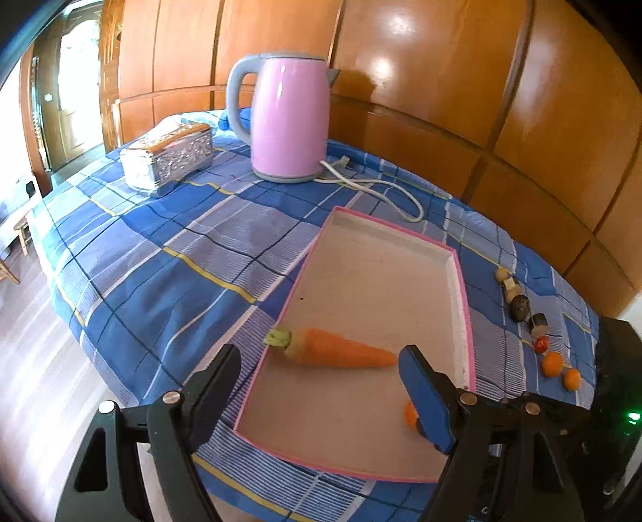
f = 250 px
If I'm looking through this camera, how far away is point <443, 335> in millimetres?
around 251 millimetres
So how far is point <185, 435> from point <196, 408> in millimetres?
around 11 millimetres
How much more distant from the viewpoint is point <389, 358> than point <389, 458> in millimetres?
around 53 millimetres
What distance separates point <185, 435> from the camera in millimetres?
around 57 millimetres
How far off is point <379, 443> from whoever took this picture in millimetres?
around 166 millimetres
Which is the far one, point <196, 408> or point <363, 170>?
point <363, 170>
